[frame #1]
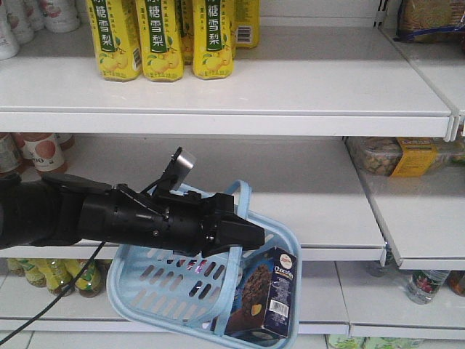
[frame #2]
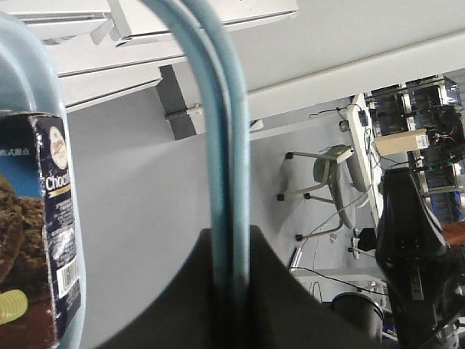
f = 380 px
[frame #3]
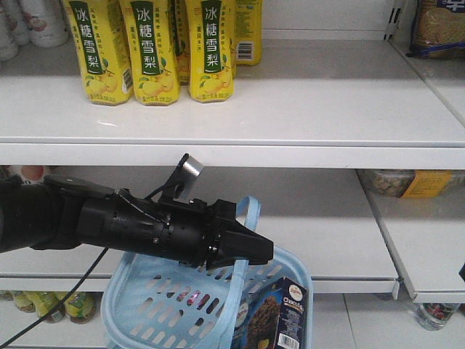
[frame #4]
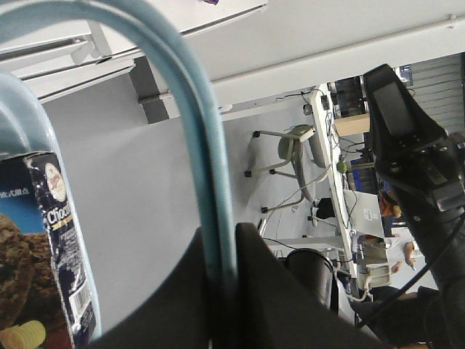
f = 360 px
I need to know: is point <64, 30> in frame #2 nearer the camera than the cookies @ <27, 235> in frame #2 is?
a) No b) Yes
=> a
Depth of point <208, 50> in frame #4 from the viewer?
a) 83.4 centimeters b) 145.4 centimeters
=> b
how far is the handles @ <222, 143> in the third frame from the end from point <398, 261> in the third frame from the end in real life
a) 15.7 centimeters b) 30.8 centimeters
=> b
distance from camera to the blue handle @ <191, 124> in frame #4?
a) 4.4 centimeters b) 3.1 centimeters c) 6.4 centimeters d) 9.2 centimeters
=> d
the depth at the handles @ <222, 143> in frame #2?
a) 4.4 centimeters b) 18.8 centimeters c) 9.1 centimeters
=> c
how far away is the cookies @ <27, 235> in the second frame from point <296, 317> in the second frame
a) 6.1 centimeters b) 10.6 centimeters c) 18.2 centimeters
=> c
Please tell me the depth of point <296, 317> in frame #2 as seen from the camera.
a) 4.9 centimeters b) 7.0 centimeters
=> b
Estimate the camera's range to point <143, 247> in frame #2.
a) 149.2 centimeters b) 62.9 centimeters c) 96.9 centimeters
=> a
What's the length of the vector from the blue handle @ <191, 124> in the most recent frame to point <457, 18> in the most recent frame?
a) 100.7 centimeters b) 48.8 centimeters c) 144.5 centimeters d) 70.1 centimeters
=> c
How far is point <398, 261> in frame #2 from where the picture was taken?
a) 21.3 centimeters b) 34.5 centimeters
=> b
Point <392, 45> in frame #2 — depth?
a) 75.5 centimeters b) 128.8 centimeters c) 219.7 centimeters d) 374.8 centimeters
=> b
